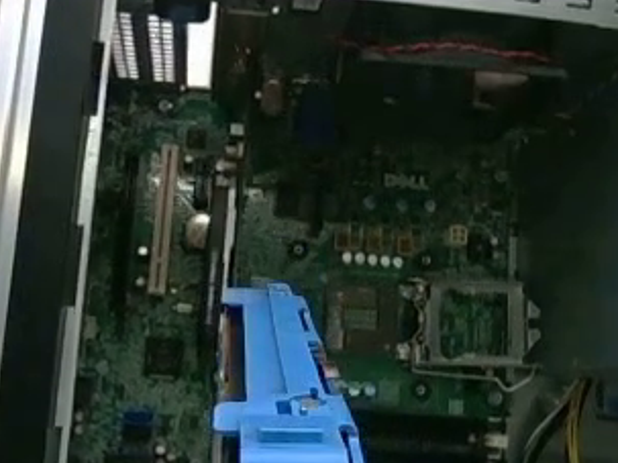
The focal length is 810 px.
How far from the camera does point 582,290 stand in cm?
41.1

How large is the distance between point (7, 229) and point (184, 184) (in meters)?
0.110

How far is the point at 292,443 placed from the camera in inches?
5.24

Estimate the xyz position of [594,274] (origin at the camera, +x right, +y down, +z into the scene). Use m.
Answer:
(0.136, 0.021, 0.399)

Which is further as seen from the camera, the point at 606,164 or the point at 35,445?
the point at 606,164

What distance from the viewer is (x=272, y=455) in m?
0.127

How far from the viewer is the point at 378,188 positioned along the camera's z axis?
484 millimetres

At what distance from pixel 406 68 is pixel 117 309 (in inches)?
8.16

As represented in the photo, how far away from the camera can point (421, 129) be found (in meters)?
0.434

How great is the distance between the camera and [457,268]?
0.480 m

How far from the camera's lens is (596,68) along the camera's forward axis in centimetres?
39.0

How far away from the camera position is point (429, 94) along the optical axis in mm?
390

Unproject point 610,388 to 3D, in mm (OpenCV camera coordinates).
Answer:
(177, 93, 490)

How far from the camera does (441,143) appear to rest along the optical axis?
1.624 feet

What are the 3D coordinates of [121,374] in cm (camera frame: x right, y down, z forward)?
(-10.4, 7.9, 44.0)

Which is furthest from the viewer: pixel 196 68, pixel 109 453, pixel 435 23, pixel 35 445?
pixel 196 68

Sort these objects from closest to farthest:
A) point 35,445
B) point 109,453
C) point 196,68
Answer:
point 35,445 → point 109,453 → point 196,68

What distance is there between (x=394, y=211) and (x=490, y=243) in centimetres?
5.8

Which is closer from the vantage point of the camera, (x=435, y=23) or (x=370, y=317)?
(x=435, y=23)

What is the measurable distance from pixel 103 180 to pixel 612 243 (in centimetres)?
27.1

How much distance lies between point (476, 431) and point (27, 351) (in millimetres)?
266

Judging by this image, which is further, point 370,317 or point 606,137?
point 370,317

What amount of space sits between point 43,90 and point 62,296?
0.081 metres
